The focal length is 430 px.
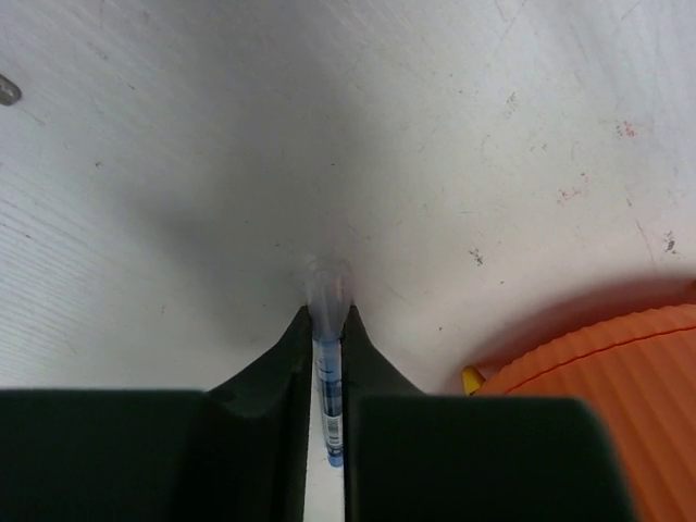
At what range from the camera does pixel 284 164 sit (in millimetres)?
106

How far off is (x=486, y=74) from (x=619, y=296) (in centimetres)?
10.3

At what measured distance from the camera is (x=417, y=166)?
10.9 cm

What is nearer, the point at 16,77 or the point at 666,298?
the point at 16,77

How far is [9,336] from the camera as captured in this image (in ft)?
0.487

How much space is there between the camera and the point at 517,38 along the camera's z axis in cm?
8.8

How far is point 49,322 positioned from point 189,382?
56 mm

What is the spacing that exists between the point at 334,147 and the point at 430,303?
0.225 ft

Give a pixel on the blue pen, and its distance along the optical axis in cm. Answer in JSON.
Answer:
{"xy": [327, 375], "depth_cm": 16.2}

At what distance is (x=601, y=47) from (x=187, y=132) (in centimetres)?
9.4

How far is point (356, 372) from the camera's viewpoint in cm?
8.8

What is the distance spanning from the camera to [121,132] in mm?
98

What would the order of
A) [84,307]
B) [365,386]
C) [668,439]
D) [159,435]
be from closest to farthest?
[159,435] → [365,386] → [668,439] → [84,307]

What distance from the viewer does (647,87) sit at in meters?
0.097

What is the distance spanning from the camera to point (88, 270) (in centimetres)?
12.8

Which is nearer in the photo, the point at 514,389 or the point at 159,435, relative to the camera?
the point at 159,435

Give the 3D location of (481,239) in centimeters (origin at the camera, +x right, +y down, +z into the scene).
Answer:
(4.0, -0.8, 12.8)

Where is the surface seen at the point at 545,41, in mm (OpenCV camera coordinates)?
(42, -48, 89)
